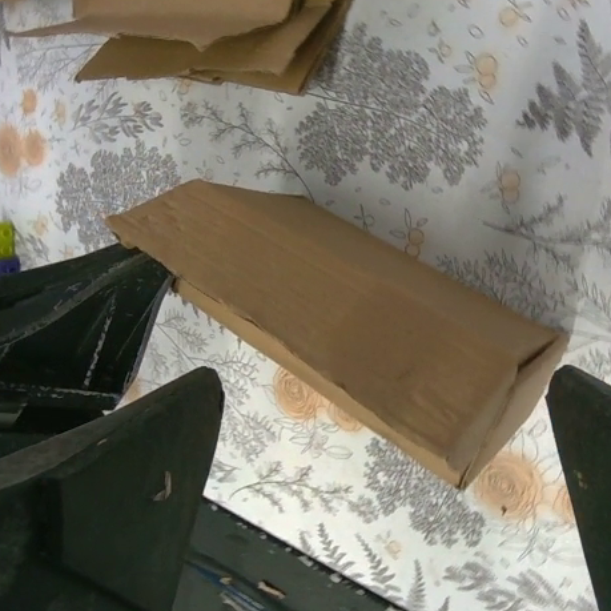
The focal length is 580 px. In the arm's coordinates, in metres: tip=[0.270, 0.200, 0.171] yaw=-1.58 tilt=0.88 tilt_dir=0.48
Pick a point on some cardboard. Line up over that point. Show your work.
Cardboard: pixel (411, 349)
Spot straight below the gripper: (486, 333)
Error right in the image ~ -0.023 m
Error up in the image ~ -0.005 m
Image right, in the arm's axes = (cos(yaw), sin(yaw)) = (cos(-1.58), sin(-1.58)) = (-0.009, -1.000)
Image up, in the arm's axes = (-sin(yaw), cos(yaw)) = (1.000, -0.009)
Move = error right * image right + error up * image up = -0.023 * (-0.009, -1.000) + (-0.005) * (1.000, -0.009) = (-0.005, 0.023) m
New position = tip + move = (0.270, 0.200) + (-0.005, 0.023) = (0.265, 0.223) m
Distance to move = sqrt((-0.005)**2 + 0.023**2) = 0.024 m
Lined up already (within 0.02 m)? 0.024 >= 0.02, so no
